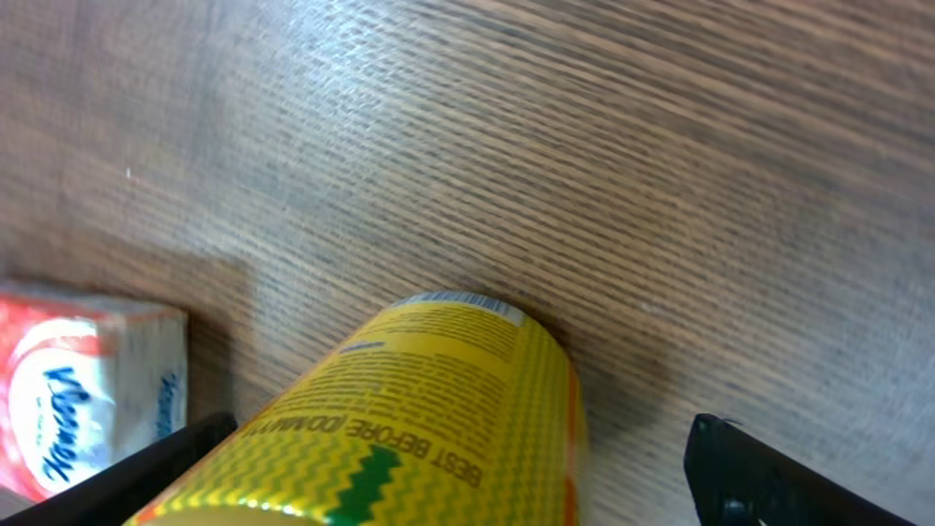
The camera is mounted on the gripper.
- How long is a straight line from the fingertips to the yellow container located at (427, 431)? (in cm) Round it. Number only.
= 4
